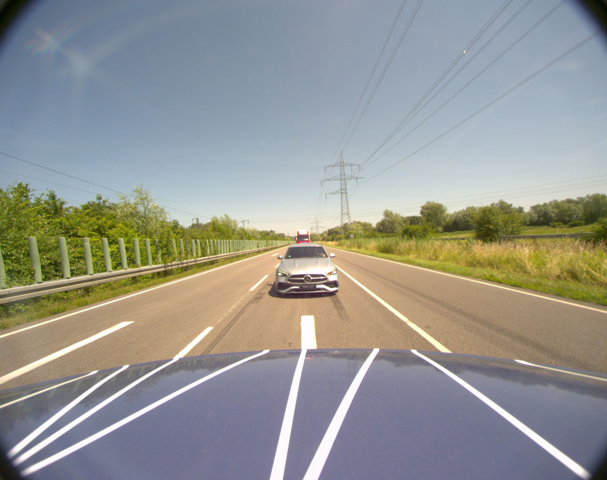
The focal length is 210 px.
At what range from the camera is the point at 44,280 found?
6224mm

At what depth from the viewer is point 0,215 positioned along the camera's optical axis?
19.5ft

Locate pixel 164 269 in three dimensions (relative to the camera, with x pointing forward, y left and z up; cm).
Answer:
(1023, 670, -130)

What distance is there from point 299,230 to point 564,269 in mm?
33490

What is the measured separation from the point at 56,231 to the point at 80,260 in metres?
1.49

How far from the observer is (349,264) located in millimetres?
14105

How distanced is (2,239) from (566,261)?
18.3m

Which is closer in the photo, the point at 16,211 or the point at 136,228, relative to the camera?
the point at 16,211

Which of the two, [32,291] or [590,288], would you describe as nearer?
[32,291]

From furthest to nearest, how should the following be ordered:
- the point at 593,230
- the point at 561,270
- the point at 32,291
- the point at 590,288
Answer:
the point at 593,230, the point at 561,270, the point at 590,288, the point at 32,291

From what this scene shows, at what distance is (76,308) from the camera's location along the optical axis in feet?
19.3

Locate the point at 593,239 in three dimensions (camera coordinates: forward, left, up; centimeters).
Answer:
(1208, -1636, 17)

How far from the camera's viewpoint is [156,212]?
1472cm

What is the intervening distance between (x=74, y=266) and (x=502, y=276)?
15097mm

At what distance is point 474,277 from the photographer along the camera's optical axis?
789cm

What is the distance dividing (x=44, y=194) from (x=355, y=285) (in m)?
12.7

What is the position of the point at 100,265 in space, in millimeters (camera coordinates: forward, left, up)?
(9135, 8749, -992)

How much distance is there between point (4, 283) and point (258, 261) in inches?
550

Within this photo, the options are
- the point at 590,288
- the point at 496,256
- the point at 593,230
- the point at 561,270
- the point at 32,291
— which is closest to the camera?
the point at 32,291

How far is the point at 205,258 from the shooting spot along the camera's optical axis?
14.6 meters

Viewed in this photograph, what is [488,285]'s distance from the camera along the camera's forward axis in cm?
684

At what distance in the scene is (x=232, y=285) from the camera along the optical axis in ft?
28.0

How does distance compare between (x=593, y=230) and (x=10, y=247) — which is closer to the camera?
(x=10, y=247)
